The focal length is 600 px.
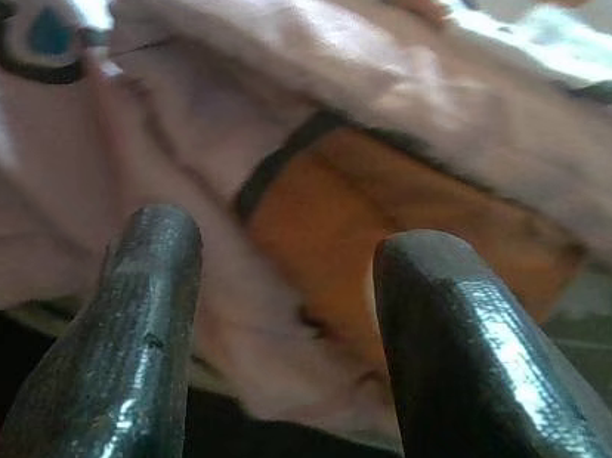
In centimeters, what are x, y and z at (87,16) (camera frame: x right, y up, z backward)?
(-9.5, 9.2, -24.8)

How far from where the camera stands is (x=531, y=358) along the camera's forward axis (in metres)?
0.065

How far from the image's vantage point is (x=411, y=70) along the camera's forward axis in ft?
0.745

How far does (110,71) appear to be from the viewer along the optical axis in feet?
0.786

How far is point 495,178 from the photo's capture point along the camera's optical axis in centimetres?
23.5

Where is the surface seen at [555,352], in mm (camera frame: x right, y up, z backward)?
(26, -13, -67)

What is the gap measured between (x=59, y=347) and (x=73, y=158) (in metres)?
0.209

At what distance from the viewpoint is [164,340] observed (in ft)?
0.213

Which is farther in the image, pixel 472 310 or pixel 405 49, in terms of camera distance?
pixel 405 49

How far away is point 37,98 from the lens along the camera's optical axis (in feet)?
0.839

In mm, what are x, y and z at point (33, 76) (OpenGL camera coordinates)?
(-125, 70, -259)

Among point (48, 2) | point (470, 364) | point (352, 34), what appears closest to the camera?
point (470, 364)

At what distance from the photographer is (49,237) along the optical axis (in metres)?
0.267

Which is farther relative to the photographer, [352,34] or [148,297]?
[352,34]

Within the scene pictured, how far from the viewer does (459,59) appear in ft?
0.755

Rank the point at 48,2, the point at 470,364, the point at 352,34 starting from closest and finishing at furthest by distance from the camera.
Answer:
1. the point at 470,364
2. the point at 352,34
3. the point at 48,2

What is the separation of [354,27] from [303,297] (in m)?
0.107

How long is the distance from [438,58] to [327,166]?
0.059 m

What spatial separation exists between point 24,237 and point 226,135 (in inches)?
4.39

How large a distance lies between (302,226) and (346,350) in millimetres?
62

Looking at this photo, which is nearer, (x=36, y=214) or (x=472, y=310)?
(x=472, y=310)

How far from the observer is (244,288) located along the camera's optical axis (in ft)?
0.818

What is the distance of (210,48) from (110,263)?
0.550 feet
